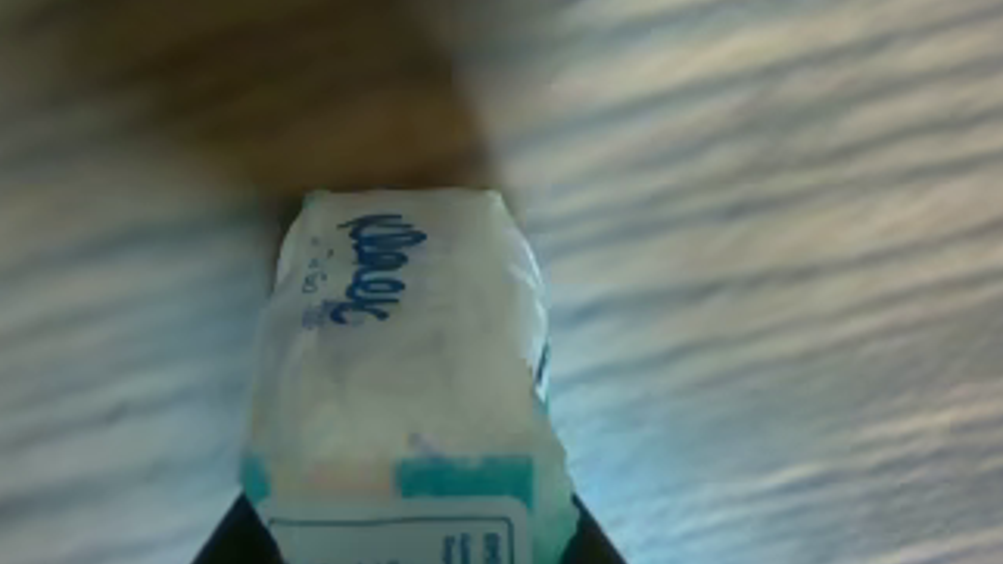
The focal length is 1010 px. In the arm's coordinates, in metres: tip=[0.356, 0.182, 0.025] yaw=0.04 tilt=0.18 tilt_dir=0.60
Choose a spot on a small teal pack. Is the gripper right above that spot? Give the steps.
Small teal pack: at (406, 478)
Spot straight below the gripper: (440, 513)
Error right in the picture ≈ -0.004 m
Error up in the picture ≈ 0.018 m
Picture right, in the arm's axes = (cos(yaw), sin(yaw)) = (cos(0.04), sin(0.04)) = (0.999, 0.040)
Picture up, in the arm's axes = (-sin(yaw), cos(yaw)) = (-0.040, 0.999)
Move = error right × picture right + error up × picture up = -0.004 × (0.999, 0.040) + 0.018 × (-0.040, 0.999) = (-0.005, 0.018) m
Goal = tip + move = (0.356, 0.182) + (-0.005, 0.018) = (0.351, 0.200) m
Distance to move = √((-0.005)² + 0.018²) = 0.019 m
Lined up (within 0.02 m)? 0.019 < 0.02, so yes
